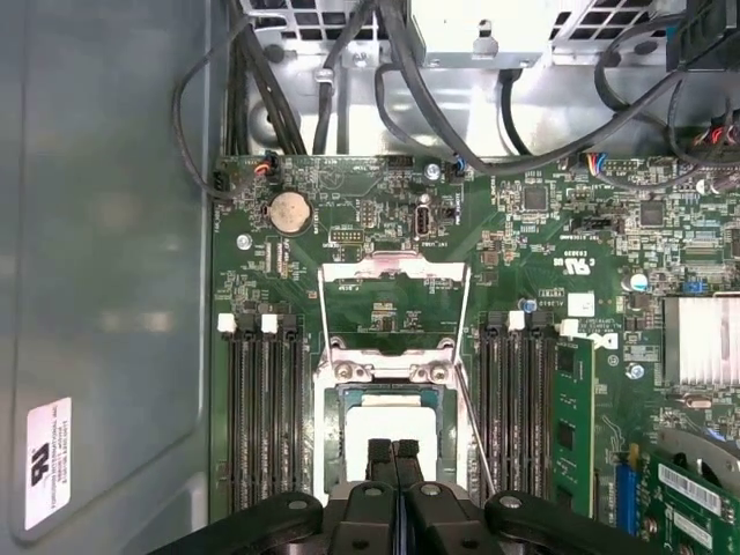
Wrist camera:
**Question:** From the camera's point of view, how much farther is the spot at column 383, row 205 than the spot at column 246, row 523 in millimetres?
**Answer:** approximately 133 millimeters

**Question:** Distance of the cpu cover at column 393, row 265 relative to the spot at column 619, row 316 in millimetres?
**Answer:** approximately 115 millimeters

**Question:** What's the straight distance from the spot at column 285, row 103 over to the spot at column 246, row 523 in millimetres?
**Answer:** approximately 206 millimeters

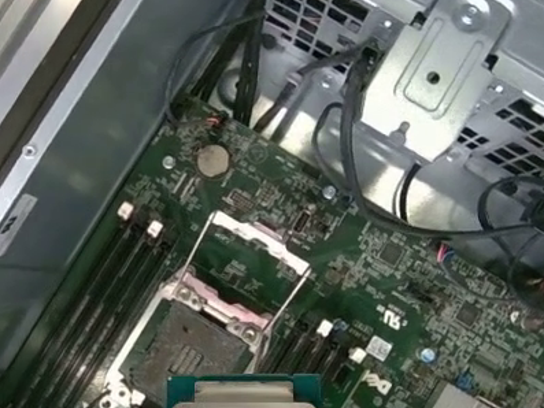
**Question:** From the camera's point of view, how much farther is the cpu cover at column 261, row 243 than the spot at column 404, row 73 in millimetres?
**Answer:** approximately 64 millimeters

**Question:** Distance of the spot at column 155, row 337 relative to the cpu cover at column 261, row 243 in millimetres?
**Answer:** approximately 86 millimeters

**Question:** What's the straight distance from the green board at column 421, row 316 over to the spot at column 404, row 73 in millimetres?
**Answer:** approximately 149 millimeters

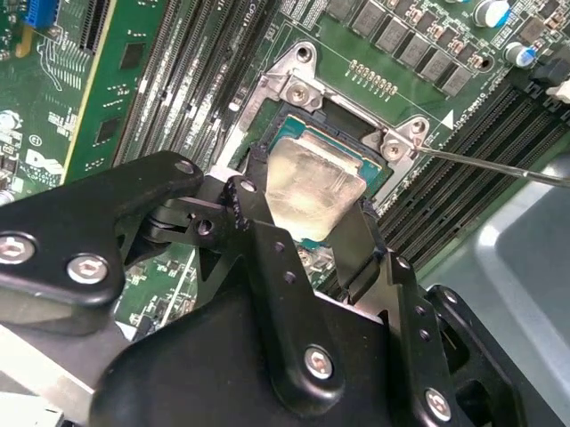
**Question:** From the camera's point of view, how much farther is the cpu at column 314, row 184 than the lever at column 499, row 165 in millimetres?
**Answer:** approximately 37 millimeters

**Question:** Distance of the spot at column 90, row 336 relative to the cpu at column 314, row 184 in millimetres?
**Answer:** approximately 102 millimeters

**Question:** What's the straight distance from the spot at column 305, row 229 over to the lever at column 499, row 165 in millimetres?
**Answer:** approximately 79 millimeters

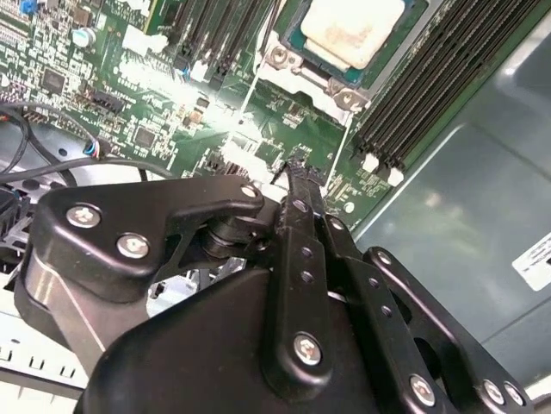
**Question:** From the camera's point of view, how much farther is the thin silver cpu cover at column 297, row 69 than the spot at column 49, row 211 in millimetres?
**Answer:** approximately 124 millimeters

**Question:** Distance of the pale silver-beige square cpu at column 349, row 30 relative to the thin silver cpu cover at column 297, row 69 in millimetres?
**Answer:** approximately 33 millimeters

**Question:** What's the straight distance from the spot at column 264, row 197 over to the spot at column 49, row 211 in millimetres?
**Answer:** approximately 74 millimeters

